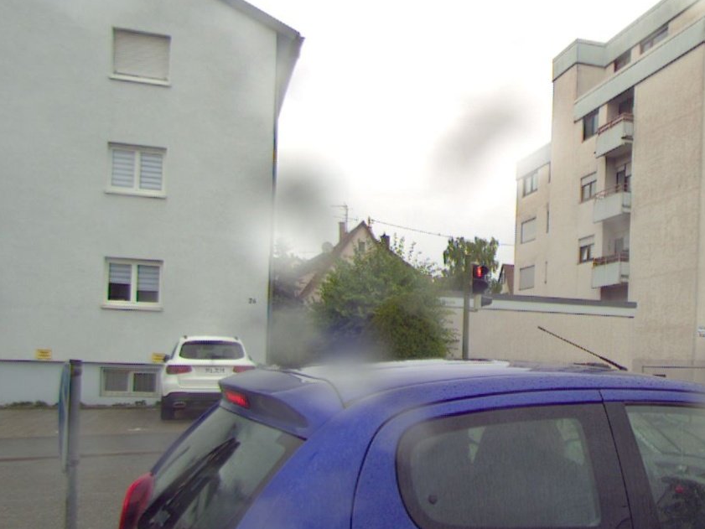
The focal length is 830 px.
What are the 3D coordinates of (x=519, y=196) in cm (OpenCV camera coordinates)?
(1041, -411, 5096)

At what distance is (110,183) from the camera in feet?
69.8

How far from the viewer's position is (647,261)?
1215 inches

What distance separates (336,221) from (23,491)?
5128 cm

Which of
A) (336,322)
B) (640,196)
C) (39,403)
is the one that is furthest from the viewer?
(640,196)

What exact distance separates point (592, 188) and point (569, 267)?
13.5 ft

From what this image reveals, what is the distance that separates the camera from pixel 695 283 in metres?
27.8

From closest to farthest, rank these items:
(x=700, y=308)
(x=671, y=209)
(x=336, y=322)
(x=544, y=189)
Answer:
(x=336, y=322) < (x=700, y=308) < (x=671, y=209) < (x=544, y=189)

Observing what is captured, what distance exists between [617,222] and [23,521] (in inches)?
987

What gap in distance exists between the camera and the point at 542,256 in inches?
1834

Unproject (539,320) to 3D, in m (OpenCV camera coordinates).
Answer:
(4.57, 1.29, 19.68)

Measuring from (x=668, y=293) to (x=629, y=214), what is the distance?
4640 millimetres

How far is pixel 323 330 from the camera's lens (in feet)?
62.8

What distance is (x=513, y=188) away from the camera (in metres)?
51.8

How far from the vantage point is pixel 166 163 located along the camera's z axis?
21.4 m

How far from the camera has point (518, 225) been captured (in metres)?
50.8

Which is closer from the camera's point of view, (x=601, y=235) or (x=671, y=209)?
(x=671, y=209)

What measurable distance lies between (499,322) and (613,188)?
16.2 meters

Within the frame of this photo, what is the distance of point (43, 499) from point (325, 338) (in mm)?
7663

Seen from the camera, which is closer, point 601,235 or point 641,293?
point 641,293

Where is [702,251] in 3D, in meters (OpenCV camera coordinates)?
(12.36, -0.54, 27.89)

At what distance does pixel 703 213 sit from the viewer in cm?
2803

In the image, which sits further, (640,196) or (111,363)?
(640,196)
